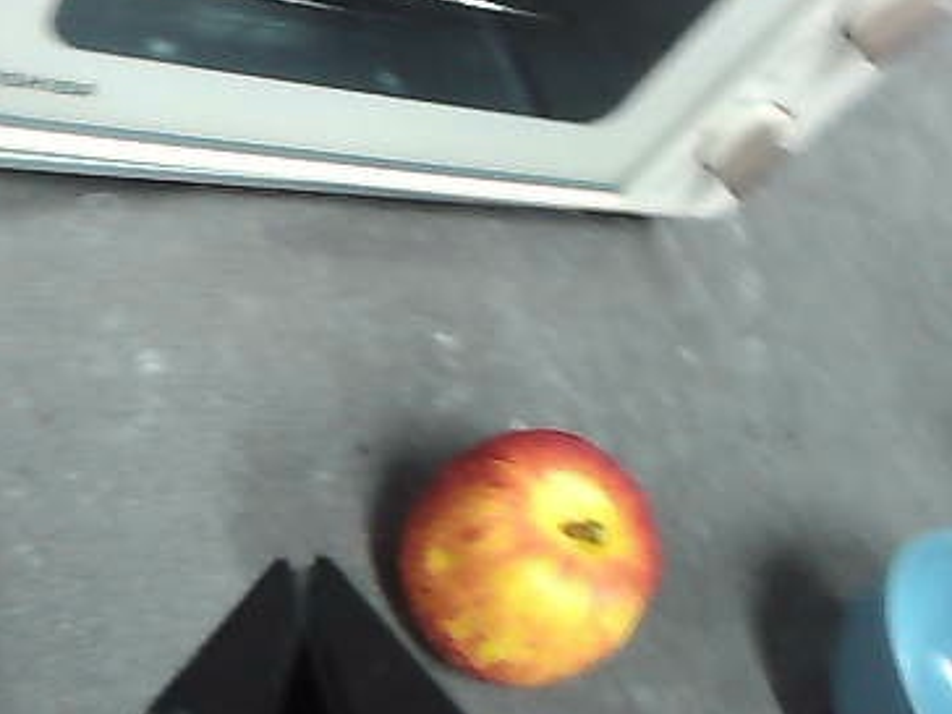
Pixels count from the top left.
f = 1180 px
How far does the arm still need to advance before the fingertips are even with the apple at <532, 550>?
18.8 cm
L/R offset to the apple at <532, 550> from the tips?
right 6.4 cm
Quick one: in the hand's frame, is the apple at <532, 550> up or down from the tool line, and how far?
down 11.3 cm
